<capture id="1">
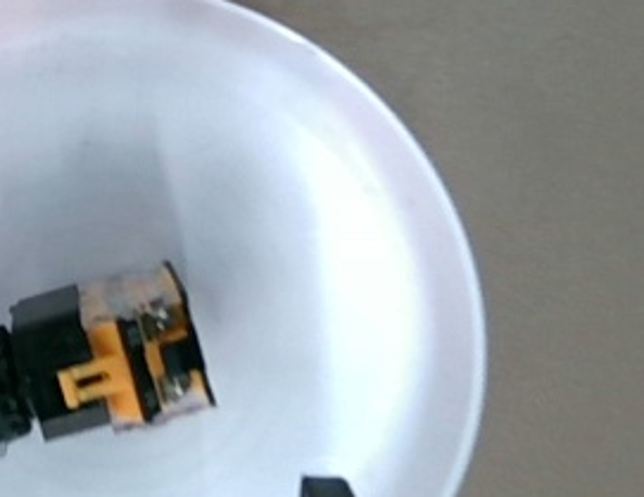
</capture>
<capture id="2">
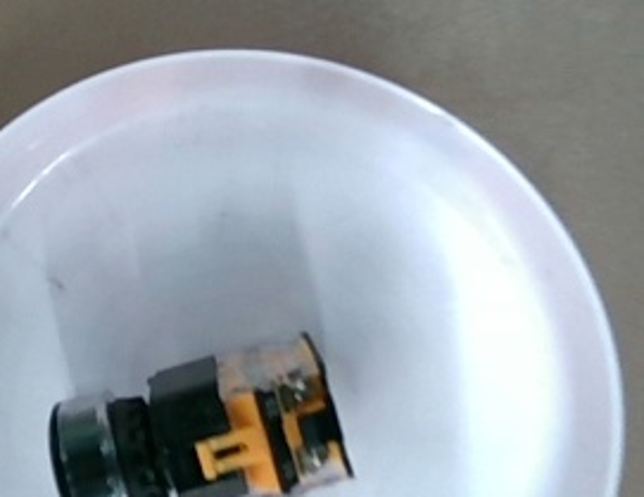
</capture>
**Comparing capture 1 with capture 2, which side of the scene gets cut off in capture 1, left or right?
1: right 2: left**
2

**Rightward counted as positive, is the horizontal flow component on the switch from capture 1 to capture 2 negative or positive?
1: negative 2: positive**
2

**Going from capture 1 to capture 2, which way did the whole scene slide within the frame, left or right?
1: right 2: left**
1

